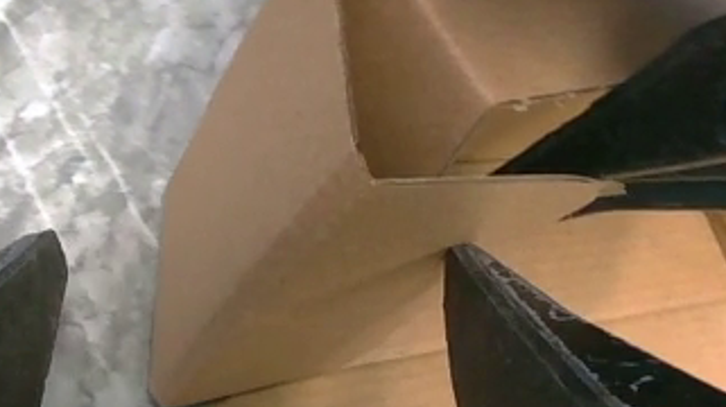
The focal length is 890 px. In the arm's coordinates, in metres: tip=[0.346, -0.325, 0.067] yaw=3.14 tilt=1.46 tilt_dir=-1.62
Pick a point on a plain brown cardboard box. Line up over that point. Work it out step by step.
Plain brown cardboard box: at (430, 32)
Going straight down, the gripper lands at: (249, 262)
Gap right in the image ≈ 0.009 m
Gap up in the image ≈ 0.016 m
Image right, in the arm's axes = (cos(yaw), sin(yaw)) = (cos(3.14), sin(3.14)) = (-1.000, 0.002)
Image up, in the arm's axes = (-sin(yaw), cos(yaw)) = (-0.002, -1.000)
Move = gap right × image right + gap up × image up = 0.009 × (-1.000, 0.002) + 0.016 × (-0.002, -1.000) = (-0.009, -0.016) m
New position = tip + move = (0.346, -0.325) + (-0.009, -0.016) = (0.337, -0.341) m
Distance to move = √((-0.009)² + (-0.016)²) = 0.018 m
Lined up already (within 0.02 m)? 0.018 < 0.02, so yes
